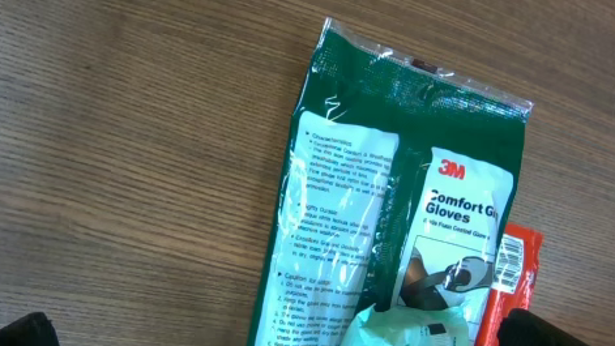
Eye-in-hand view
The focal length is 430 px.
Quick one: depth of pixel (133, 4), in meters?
Maybe 0.189 m.
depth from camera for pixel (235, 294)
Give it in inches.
The depth is 8.0 in.
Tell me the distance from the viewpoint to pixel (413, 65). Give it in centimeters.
It's 22.7 cm away.
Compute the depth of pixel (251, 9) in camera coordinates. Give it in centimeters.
Pixel (251, 9) sits about 20.7 cm away.
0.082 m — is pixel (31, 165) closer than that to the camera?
No.
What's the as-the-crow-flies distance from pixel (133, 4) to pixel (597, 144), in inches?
Roughly 11.1 in in a straight line.
